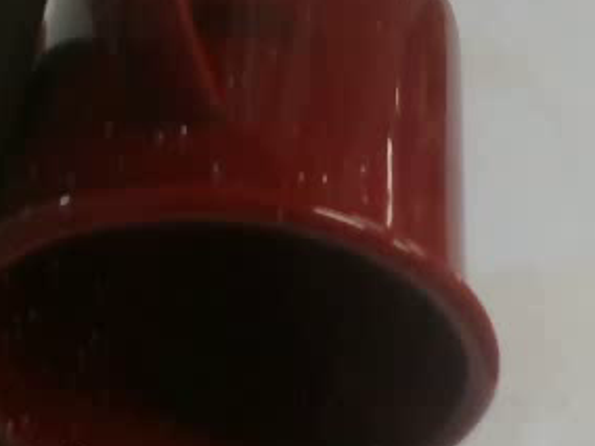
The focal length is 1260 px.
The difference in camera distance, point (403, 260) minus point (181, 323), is -9.3 centimeters.
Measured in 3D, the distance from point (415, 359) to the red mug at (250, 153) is 7.5 centimeters.
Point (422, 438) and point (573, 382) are 12.2 centimeters apart.
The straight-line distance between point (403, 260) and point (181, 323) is 10.4 centimeters.
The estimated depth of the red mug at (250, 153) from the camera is 20.3 centimeters.
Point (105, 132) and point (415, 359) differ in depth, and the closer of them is point (105, 132).
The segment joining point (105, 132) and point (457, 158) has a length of 7.1 centimeters.
